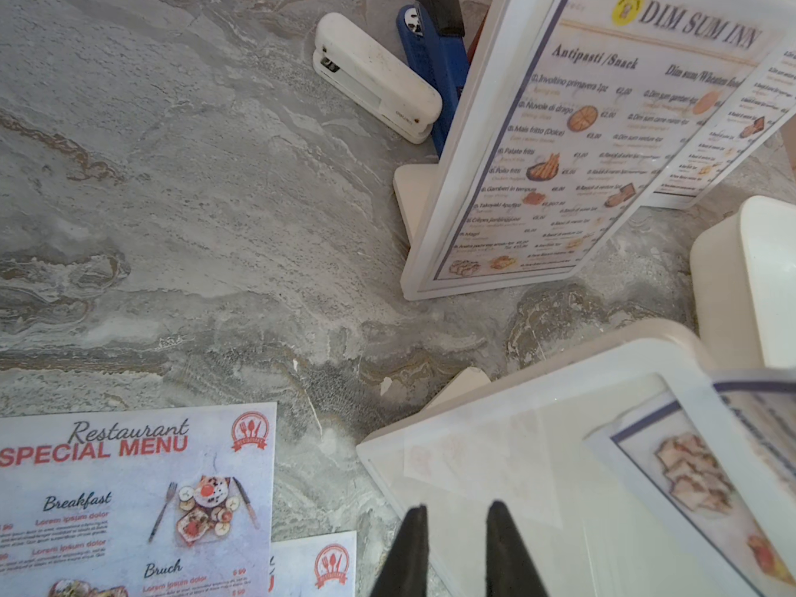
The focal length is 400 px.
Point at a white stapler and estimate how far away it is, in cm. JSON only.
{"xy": [355, 62], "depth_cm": 29.5}
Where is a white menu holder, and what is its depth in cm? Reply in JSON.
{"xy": [622, 40], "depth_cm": 16.5}
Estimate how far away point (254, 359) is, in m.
0.253
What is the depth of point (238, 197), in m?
0.273
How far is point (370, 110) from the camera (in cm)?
32.3
